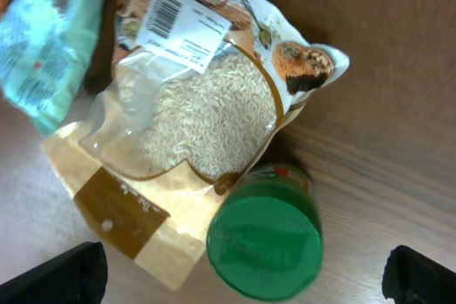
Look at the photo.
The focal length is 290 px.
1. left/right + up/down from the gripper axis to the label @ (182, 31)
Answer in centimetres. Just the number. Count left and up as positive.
3.8, 6.9
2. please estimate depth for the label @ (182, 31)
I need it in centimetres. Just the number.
18.3
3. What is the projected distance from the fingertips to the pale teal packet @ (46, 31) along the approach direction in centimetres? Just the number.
15.8
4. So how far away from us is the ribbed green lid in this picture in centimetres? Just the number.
15.5
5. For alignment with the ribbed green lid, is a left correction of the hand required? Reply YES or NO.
NO
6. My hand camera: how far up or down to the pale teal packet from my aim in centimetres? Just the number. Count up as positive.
6.9
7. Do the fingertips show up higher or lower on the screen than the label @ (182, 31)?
lower
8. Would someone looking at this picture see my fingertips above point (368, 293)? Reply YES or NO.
YES
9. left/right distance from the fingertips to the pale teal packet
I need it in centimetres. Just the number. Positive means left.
14.7
